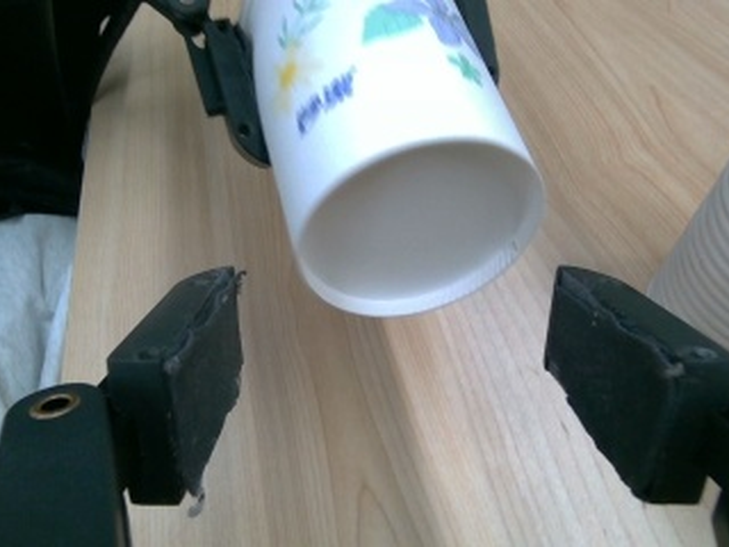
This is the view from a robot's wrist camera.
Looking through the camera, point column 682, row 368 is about 65 mm away.
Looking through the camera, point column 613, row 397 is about 77 mm away.
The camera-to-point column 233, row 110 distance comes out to 136 mm.
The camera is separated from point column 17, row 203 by 301 mm.
